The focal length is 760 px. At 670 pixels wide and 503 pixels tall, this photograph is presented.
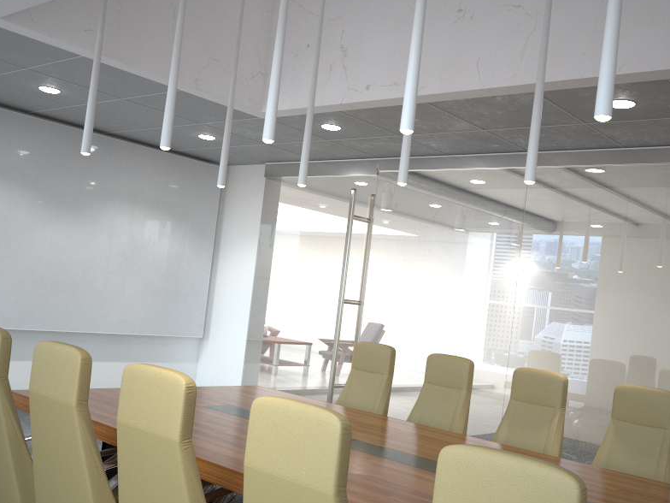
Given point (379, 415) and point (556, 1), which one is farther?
point (379, 415)

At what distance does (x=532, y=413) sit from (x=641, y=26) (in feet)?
9.30

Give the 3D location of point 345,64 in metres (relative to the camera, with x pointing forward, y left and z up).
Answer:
(6.83, -0.10, 1.67)

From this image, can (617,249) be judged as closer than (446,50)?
No

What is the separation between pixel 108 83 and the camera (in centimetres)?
713

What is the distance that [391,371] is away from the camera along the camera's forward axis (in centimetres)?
663

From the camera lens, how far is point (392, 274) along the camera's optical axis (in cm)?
891

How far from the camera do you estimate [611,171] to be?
24.0ft

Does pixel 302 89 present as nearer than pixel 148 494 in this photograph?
No

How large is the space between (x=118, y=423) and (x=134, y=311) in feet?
23.0

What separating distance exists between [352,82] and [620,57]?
2391 millimetres

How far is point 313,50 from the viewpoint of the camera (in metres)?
7.12

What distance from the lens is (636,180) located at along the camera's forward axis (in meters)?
7.15

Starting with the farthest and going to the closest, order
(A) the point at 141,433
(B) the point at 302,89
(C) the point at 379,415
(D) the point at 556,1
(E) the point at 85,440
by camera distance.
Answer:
(B) the point at 302,89 > (C) the point at 379,415 > (D) the point at 556,1 > (E) the point at 85,440 > (A) the point at 141,433

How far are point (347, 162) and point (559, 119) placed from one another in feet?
11.6

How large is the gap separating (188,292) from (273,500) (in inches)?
325

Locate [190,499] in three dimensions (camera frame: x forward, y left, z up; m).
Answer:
(2.96, 0.57, -0.97)

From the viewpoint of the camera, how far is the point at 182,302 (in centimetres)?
1058

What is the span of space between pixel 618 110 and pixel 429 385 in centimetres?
269

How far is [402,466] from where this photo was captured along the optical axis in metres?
4.11

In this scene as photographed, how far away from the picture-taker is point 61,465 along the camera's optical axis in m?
3.62

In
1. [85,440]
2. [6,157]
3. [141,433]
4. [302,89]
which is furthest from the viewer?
[6,157]

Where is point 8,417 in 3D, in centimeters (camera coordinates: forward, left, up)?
(402, 173, -88)
